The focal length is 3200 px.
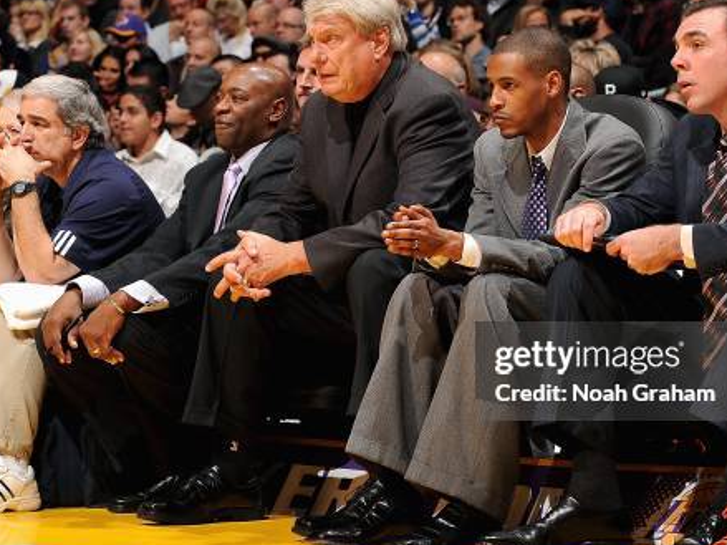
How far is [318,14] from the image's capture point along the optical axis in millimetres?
10233

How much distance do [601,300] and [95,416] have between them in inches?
116

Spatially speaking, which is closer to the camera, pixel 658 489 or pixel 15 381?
pixel 658 489

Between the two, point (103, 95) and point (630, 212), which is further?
point (103, 95)

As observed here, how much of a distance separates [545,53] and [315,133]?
104 cm

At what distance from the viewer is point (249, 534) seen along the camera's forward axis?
10.0 m

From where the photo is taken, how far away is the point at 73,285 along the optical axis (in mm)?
11112

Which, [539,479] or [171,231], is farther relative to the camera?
[171,231]

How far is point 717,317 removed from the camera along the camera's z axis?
8.48 m

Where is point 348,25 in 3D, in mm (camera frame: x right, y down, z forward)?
(-47, -784, 10158)

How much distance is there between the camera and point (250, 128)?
37.9ft

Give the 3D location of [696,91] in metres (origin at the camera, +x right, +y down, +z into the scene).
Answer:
(0.92, -0.50, 8.85)

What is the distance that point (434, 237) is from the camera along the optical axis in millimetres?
8967

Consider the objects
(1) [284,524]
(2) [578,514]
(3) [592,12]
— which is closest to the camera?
(2) [578,514]

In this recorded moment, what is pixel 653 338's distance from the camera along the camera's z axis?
8.96 meters

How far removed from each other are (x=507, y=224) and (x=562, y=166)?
255 millimetres

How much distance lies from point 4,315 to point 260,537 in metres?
1.87

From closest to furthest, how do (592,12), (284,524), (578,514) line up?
(578,514), (284,524), (592,12)

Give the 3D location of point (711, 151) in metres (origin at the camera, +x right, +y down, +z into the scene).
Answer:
(0.99, -0.34, 9.07)

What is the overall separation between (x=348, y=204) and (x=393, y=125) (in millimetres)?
359

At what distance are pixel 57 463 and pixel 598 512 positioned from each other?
3.17 m

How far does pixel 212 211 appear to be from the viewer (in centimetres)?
1156

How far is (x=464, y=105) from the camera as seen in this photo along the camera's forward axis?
10239 mm
